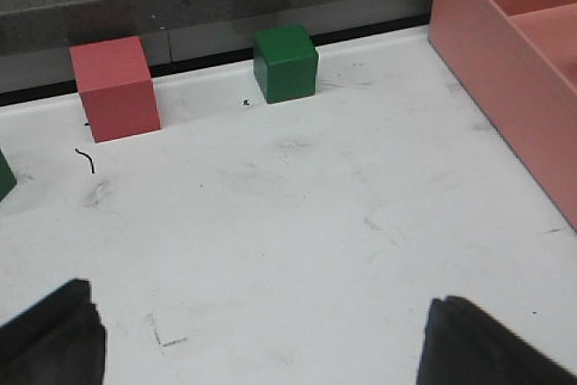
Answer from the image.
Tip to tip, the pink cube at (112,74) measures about 3.2 inches.
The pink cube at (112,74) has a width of 2.2 inches.
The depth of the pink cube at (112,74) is 18.9 inches.
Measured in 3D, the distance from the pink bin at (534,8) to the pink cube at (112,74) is 17.8 inches.
